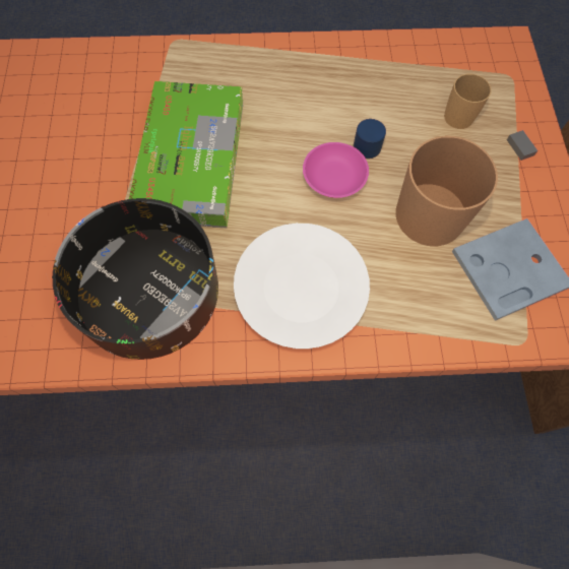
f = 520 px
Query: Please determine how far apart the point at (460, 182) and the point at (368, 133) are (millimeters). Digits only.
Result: 132
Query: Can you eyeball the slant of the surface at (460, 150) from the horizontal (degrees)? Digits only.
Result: 88
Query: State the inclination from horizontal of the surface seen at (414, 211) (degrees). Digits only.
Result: 87
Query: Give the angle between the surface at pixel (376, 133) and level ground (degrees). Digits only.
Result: 1
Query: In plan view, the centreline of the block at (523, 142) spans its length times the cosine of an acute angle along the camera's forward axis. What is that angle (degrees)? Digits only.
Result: 24
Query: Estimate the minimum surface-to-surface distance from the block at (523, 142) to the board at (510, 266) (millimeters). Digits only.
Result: 95
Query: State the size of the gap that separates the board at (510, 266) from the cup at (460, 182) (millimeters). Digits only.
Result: 11
